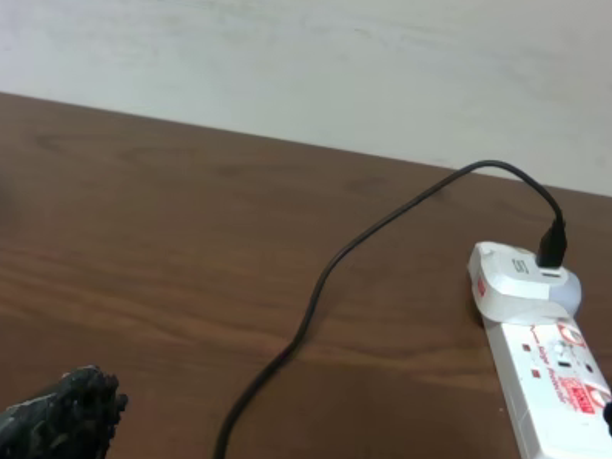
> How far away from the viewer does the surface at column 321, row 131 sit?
Looks like 24.0 inches.
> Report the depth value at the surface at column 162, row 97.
I'd say 24.1 inches.
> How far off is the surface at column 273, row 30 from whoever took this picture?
21.9 inches from the camera.
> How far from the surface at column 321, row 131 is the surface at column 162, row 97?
roughly 7.6 inches
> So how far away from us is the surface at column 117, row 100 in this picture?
That's 24.4 inches.
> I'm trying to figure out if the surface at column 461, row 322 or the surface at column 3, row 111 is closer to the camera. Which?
The nearer one is the surface at column 461, row 322.
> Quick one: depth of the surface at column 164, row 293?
I'd estimate 14.2 inches.
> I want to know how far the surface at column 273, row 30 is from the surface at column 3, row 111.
Somewhere around 12.5 inches.
